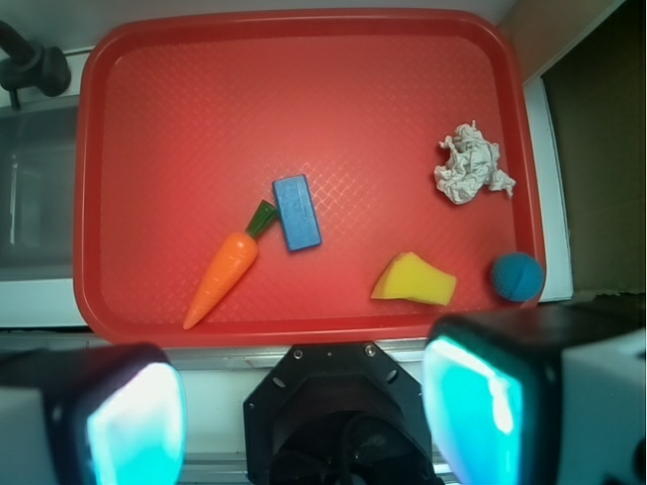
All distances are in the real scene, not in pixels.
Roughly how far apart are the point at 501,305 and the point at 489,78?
0.734 feet

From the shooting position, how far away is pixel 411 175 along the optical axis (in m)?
0.310

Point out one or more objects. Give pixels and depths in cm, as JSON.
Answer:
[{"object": "red tray", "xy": [181, 100], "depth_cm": 31.2}, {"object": "toy carrot", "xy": [223, 272], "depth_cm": 28.1}, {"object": "crumpled white paper", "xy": [471, 165], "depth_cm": 29.5}, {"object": "teal knitted ball", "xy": [518, 276], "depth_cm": 27.7}, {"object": "blue block", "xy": [298, 211], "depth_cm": 29.2}, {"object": "yellow sponge wedge", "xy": [414, 281], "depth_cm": 28.3}]

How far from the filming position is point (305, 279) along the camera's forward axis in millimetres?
299

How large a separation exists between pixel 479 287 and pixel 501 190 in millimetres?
95

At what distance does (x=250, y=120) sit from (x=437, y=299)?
235mm

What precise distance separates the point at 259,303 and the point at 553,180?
313 millimetres

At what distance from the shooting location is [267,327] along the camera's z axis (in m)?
0.286

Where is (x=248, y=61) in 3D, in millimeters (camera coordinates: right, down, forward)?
(-57, -181, 317)

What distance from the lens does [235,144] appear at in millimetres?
309

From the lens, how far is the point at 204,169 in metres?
0.307

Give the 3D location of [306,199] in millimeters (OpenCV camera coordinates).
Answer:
(0, -42, 293)

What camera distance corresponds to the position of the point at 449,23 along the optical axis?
0.311 meters

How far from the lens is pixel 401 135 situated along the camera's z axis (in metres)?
0.314

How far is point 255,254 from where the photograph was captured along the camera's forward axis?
28.9 centimetres
